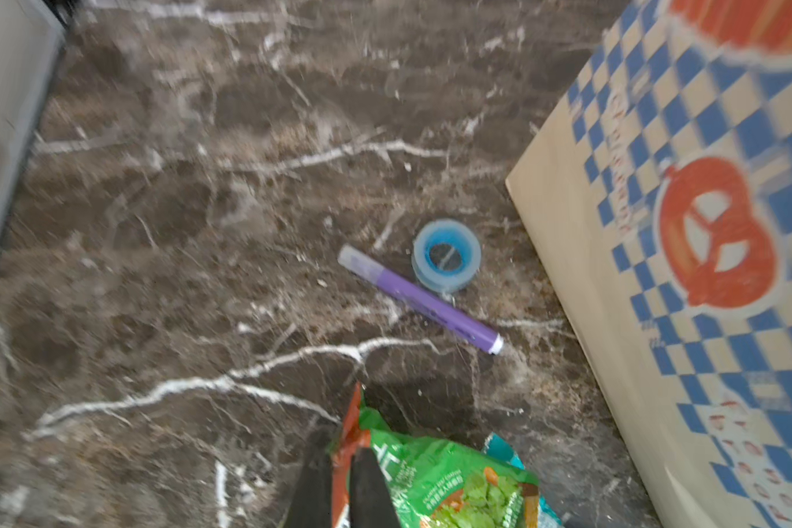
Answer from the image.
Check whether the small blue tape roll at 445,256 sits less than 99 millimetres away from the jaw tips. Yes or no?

no

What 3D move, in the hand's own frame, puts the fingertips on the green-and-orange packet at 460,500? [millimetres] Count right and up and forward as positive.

64, -115, 65

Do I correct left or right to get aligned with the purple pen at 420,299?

right

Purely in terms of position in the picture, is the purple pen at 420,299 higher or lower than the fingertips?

higher

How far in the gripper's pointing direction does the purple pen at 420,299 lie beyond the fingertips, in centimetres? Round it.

18

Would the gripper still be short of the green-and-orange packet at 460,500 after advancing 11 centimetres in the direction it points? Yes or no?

no

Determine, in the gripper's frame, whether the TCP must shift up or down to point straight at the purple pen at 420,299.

down

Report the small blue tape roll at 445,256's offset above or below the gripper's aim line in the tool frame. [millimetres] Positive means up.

-52

